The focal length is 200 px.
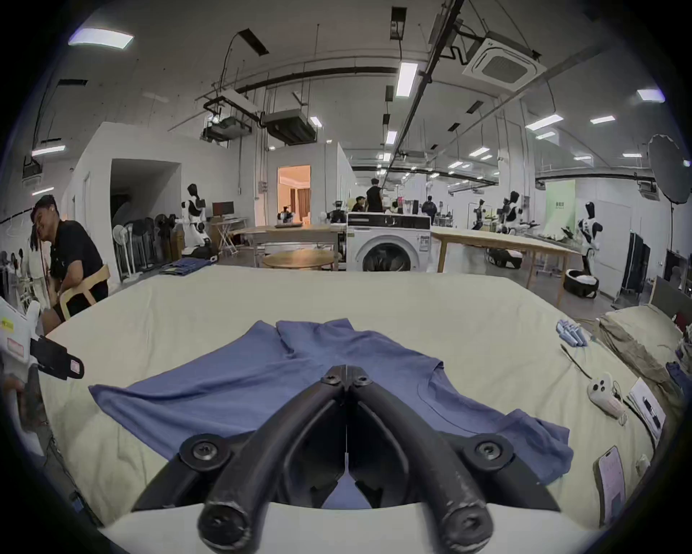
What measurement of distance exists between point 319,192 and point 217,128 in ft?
11.98

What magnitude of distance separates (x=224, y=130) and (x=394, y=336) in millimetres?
6440

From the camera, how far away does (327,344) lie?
16.05 inches

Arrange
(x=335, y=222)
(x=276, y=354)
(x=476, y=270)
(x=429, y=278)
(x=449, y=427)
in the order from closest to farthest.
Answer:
(x=449, y=427)
(x=276, y=354)
(x=429, y=278)
(x=335, y=222)
(x=476, y=270)

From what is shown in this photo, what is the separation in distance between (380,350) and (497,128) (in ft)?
25.81

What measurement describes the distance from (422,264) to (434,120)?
29.046 feet

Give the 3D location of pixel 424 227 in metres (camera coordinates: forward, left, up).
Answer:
(1.318, -0.539, 0.338)

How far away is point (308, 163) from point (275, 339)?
21.426 feet

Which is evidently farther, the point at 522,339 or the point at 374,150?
the point at 374,150

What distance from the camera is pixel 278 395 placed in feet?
0.92

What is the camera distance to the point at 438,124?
6576 mm

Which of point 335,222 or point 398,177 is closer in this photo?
point 335,222

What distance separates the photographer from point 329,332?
0.44 m

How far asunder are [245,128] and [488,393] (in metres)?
6.85

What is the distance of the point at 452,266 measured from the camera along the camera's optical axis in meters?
3.69

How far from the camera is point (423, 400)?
0.26 metres

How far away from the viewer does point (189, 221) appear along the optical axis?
2.95 metres

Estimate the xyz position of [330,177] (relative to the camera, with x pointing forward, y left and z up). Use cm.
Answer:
(582.8, 47.1, 306.9)

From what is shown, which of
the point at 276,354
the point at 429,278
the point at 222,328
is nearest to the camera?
the point at 276,354

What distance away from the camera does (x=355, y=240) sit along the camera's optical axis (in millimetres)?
1395

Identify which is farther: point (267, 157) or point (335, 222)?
point (267, 157)

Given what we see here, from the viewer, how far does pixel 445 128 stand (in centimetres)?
667.8

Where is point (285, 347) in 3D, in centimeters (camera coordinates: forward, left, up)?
(39.2, 12.3, -14.4)
